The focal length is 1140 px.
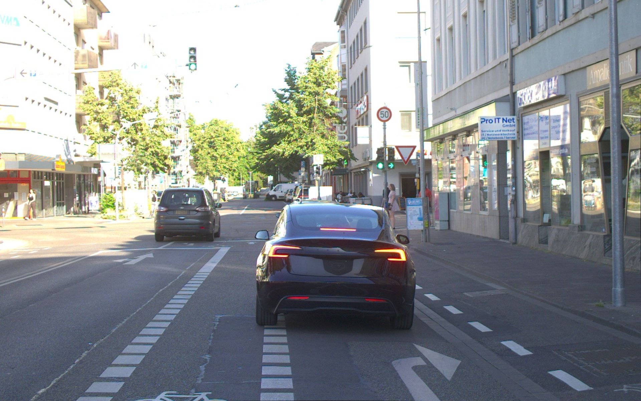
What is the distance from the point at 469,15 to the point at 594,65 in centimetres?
1514

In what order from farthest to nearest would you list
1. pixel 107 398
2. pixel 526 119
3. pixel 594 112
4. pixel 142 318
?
pixel 526 119 > pixel 594 112 > pixel 142 318 > pixel 107 398

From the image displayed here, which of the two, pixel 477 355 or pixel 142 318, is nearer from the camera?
pixel 477 355

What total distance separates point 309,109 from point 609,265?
2197 inches

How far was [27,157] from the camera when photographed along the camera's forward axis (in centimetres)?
6128

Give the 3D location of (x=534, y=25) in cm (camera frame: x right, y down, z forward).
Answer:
(540, -424, 2859)

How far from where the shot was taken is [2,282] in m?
22.1

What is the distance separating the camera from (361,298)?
12.2 m

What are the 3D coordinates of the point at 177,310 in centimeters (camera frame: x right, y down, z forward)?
(-189, 153, 1542)

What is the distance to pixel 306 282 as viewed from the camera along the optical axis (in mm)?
12229

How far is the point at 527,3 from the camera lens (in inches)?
1127

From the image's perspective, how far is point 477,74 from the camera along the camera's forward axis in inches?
1467

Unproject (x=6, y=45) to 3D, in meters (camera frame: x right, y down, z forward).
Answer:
(-16.32, -7.83, 59.86)

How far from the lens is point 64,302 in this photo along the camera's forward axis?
16.4m

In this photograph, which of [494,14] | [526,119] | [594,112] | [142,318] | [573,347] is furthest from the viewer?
[494,14]

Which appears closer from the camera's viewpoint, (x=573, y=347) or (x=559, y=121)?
(x=573, y=347)

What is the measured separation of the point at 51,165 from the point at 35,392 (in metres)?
52.4

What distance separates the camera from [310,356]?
11.3m

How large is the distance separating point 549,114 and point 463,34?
1268 cm

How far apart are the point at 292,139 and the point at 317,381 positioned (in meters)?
67.0

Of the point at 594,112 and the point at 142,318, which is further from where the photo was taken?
the point at 594,112

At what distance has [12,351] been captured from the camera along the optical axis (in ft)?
37.2

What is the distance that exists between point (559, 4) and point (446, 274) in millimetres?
7415
